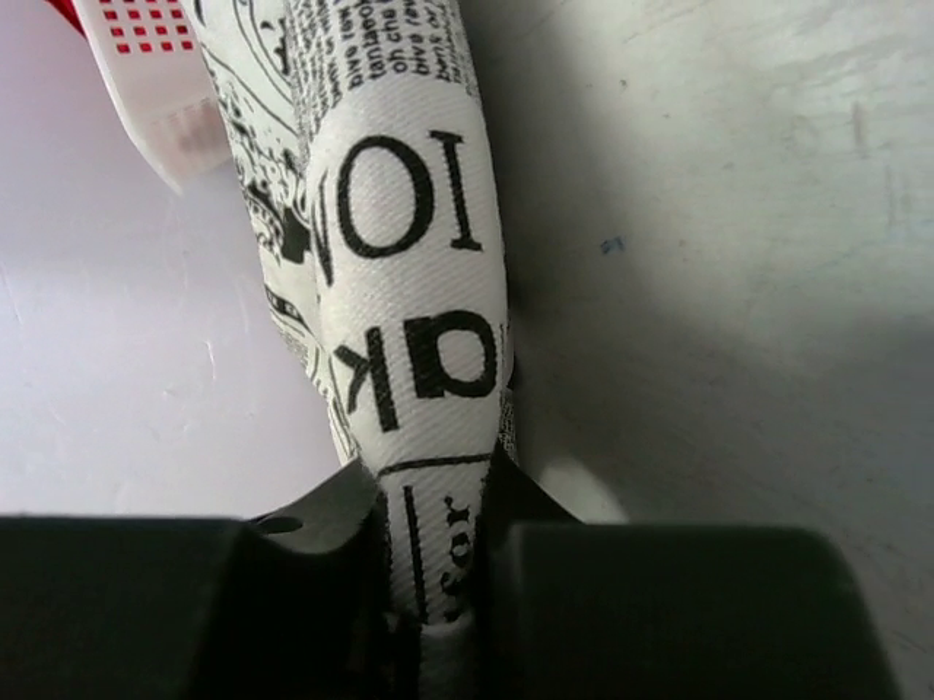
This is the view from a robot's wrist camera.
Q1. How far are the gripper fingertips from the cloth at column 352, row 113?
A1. approx. 8.7 cm

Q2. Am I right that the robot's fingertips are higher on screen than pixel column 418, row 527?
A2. yes

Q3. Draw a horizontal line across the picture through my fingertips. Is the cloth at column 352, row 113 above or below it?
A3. above

